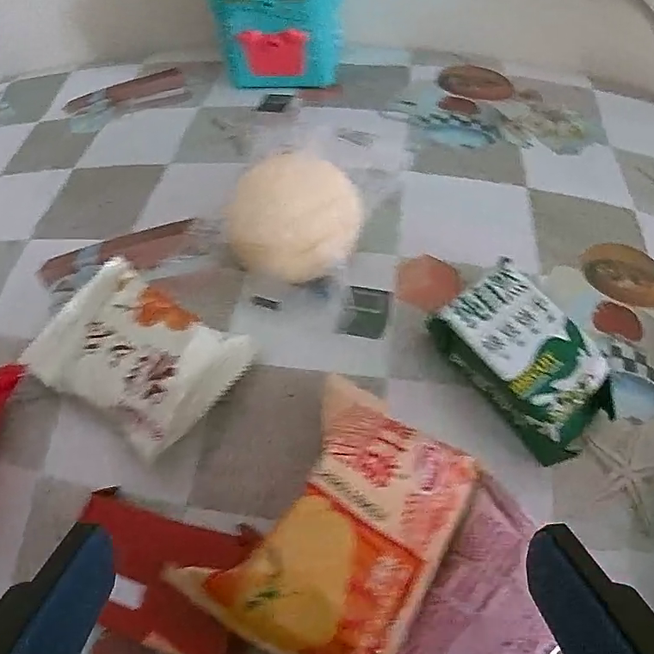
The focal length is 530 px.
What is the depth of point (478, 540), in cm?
14.6
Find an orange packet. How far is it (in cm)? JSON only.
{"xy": [330, 592], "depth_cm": 12.1}
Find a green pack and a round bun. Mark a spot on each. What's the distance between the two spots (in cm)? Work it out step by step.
Green pack: pixel (517, 347), depth ≈ 18.1 cm
Round bun: pixel (298, 211), depth ≈ 20.0 cm
Offset in the image plane ≈ 9.6 cm
Depth offset = 20.0 - 18.1 = 1.9 cm
Distance = sqrt(offset in the image plane^2 + depth offset^2) = sqrt(9.6^2 + 1.9^2) = 9.8 cm
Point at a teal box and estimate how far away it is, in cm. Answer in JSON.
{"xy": [278, 25], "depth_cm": 26.2}
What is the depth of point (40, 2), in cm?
30.6
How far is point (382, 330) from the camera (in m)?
0.216
